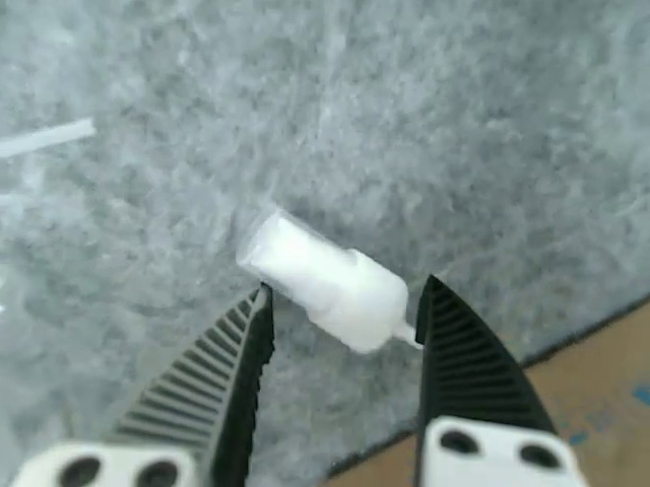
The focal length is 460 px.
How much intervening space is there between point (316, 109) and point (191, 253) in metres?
0.054

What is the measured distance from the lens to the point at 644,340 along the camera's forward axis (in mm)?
151

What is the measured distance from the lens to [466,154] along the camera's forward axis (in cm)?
12.8

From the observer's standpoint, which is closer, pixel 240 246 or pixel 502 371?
pixel 502 371

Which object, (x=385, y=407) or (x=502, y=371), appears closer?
(x=502, y=371)

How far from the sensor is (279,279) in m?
0.127

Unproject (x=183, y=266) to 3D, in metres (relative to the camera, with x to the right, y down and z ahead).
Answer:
(-0.041, 0.005, 0.133)

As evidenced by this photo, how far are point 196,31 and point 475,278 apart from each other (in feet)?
0.346

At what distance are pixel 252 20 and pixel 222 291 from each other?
0.074 m

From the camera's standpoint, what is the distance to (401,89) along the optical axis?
12.0cm

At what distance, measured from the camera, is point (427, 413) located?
82 mm

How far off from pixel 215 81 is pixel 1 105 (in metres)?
0.052

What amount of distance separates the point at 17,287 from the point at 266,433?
3.53 inches

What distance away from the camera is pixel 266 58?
114 mm

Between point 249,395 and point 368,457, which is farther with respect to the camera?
point 368,457

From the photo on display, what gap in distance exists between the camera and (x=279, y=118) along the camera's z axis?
0.120 m

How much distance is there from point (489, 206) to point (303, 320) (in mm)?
65

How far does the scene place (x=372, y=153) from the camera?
4.96 inches

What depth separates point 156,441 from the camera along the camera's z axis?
0.262 feet

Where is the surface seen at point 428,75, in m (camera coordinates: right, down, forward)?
(0.027, -0.045, 0.119)

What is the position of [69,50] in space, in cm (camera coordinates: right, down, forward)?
(-6.1, -4.7, 10.9)
